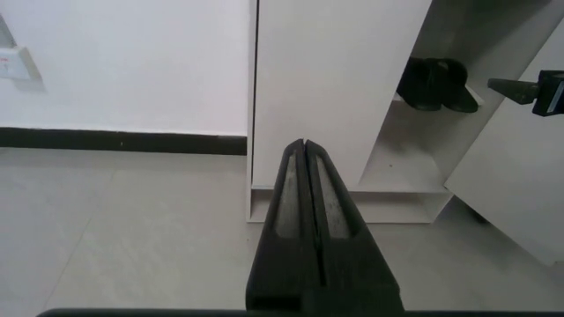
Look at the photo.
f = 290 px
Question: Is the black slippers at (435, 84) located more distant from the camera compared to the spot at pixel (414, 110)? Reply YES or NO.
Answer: NO

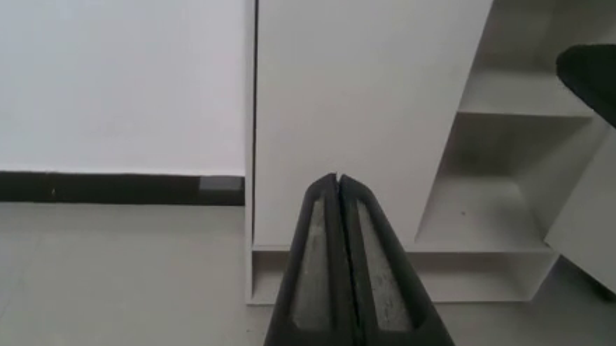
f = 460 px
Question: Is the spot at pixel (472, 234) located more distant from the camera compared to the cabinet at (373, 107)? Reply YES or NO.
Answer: YES

